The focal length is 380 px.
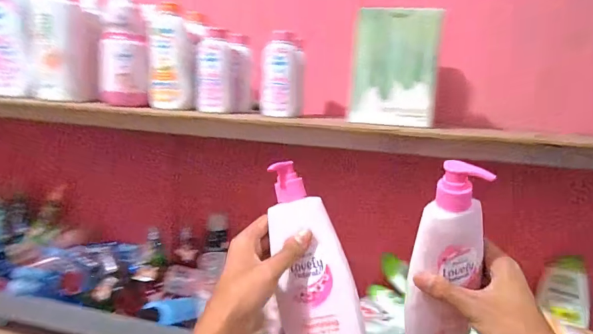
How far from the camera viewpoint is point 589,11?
625 mm

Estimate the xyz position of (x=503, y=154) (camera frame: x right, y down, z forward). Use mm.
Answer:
(332, -20, 614)

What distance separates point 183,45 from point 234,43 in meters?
0.07

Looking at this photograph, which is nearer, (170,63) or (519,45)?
(170,63)

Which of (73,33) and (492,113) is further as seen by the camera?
(492,113)

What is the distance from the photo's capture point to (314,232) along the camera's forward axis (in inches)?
15.50

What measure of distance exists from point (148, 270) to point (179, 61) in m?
0.40

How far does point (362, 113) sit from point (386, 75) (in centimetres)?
6.0

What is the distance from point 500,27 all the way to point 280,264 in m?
0.65

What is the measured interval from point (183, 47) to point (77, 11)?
21.5cm

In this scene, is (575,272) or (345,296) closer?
(345,296)

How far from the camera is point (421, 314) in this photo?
0.40 metres

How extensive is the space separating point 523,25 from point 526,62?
67mm

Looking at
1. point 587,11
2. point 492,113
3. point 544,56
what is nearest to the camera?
point 587,11

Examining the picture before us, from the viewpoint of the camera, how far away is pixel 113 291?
0.64m

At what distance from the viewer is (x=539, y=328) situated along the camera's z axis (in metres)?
0.34

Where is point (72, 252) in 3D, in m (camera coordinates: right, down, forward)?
(-0.389, 0.149, 0.663)

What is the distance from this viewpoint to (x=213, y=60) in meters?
0.56

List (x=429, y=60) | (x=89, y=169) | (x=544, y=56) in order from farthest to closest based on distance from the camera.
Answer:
1. (x=89, y=169)
2. (x=544, y=56)
3. (x=429, y=60)

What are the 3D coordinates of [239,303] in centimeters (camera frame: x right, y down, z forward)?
(-5.2, 12.3, 34.5)

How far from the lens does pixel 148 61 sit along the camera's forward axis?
57.0cm

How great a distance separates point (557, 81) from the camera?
0.69 m

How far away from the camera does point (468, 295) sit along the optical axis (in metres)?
0.36
